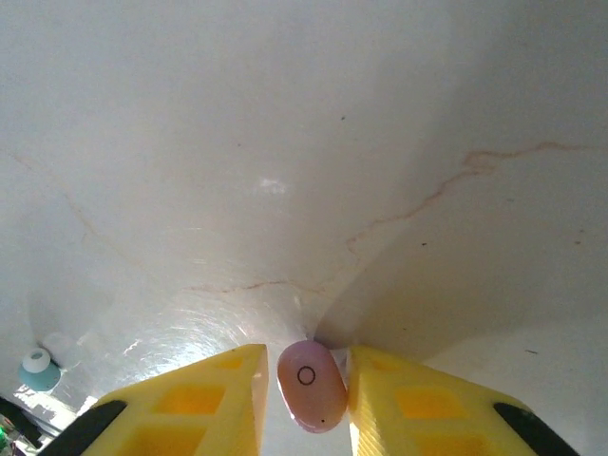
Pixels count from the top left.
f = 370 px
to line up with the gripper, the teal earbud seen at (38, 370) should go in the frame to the right.
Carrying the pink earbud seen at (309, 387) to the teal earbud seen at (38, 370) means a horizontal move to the left in the frame.
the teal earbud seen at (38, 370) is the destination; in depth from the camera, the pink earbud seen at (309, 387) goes farther
